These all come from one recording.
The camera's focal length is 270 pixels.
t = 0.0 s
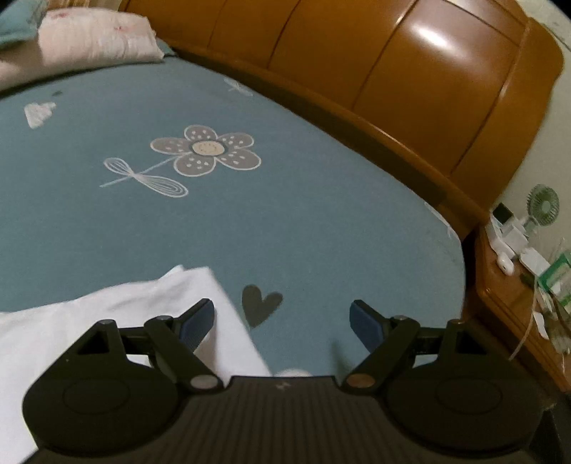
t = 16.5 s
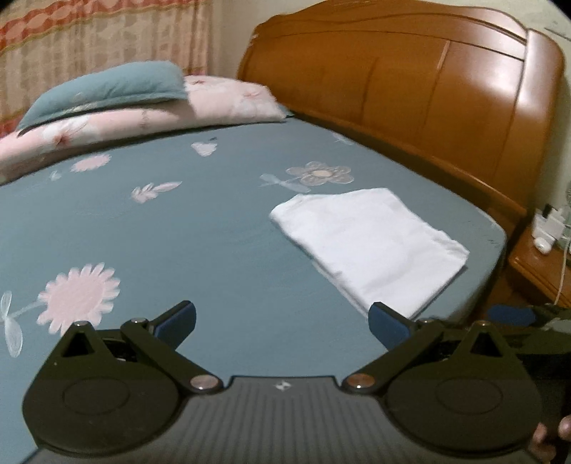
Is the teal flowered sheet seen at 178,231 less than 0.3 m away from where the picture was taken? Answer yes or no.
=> no
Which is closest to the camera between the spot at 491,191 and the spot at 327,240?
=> the spot at 327,240
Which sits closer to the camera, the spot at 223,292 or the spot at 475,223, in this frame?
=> the spot at 223,292
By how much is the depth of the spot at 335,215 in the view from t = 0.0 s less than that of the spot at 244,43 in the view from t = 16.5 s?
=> 1.383 m
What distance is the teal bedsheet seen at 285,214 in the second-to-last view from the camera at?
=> 0.315 m
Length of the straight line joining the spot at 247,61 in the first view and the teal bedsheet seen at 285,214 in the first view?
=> 0.552 m
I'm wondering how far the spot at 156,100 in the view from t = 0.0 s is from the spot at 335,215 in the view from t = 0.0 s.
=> 0.402 m
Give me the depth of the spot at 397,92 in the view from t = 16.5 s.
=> 0.715 m
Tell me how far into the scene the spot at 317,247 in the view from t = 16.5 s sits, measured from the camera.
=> 0.389 m
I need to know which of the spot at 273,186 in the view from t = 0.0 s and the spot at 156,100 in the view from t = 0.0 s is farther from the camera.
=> the spot at 156,100 in the view from t = 0.0 s
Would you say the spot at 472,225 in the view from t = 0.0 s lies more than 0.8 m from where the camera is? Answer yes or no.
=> no
